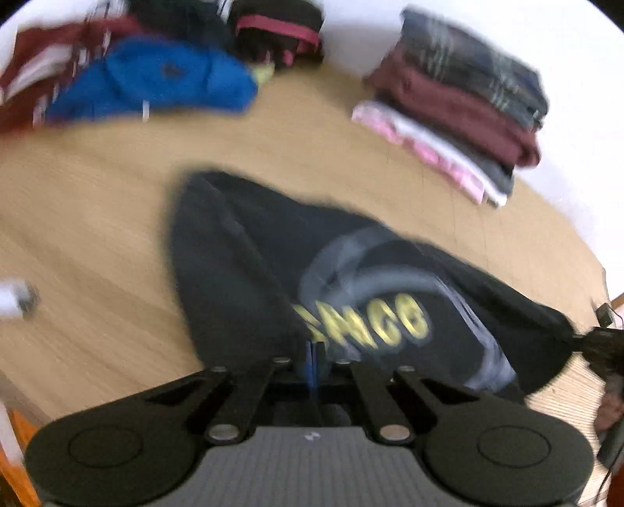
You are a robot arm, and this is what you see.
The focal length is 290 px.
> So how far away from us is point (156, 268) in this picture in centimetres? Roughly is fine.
26 cm, roughly.
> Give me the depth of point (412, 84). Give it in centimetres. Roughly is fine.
36 cm from the camera.
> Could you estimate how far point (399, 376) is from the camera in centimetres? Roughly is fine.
Maybe 9 cm.
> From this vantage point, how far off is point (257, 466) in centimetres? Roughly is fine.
Point (257, 466) sits about 5 cm away.
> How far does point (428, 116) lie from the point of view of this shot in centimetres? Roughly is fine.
Point (428, 116) sits about 39 cm away.
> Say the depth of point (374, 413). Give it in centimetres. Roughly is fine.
About 7 cm.
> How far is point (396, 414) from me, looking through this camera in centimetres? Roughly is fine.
Its depth is about 7 cm.
